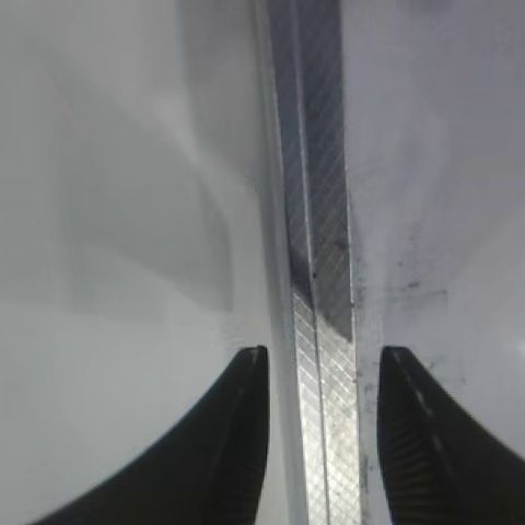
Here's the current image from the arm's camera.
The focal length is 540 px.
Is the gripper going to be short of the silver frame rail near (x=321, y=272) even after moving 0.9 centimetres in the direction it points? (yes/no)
yes
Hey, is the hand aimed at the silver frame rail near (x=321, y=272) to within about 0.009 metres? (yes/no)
no
